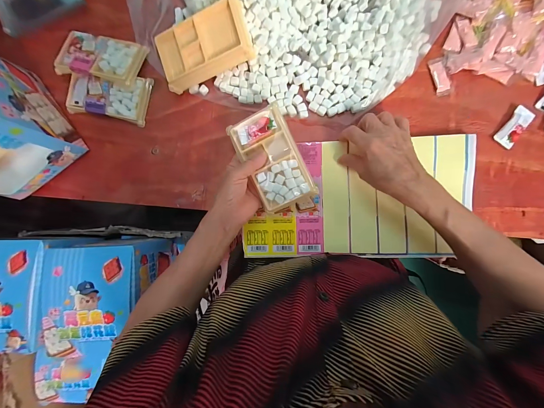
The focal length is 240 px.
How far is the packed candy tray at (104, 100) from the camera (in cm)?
39.4
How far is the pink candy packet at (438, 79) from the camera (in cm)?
35.0
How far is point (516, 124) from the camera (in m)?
0.34
